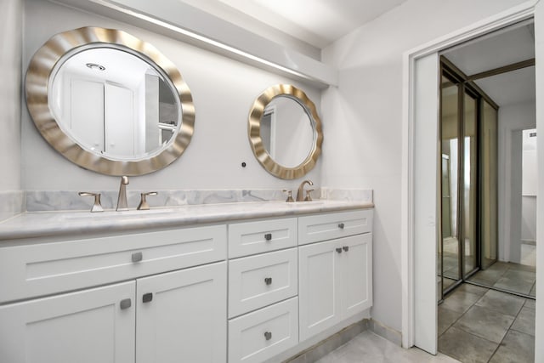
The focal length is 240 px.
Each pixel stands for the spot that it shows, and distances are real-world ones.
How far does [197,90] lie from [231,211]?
94 centimetres

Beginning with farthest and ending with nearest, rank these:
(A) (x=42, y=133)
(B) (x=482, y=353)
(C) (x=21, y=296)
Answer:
(B) (x=482, y=353) > (A) (x=42, y=133) > (C) (x=21, y=296)

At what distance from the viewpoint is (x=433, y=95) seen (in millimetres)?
1655

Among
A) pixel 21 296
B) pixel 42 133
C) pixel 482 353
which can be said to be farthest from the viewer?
pixel 482 353

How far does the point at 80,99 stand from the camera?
1351mm

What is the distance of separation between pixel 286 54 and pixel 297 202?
116 cm

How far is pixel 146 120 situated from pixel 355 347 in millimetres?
2099

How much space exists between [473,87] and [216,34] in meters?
2.83

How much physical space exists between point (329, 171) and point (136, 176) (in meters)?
1.60

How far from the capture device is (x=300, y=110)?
2.30m

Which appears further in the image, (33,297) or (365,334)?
(365,334)

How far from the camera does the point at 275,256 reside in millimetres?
1375

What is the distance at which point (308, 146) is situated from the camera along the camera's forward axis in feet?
7.68

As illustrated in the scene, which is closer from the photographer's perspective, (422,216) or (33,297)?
(33,297)

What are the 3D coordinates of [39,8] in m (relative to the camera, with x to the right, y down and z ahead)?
(-1.19, -0.88, 1.25)

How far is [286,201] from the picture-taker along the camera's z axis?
2064 millimetres

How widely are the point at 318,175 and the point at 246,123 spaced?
0.89 meters

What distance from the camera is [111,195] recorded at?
54.9 inches

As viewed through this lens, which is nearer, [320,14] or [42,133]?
[42,133]

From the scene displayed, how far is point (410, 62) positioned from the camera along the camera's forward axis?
174 centimetres

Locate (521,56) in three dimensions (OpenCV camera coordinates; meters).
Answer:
(2.33, -1.17, 2.29)

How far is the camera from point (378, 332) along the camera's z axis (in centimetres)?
188

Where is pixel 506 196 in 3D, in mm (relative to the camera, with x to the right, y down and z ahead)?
(2790, 182, 2912)
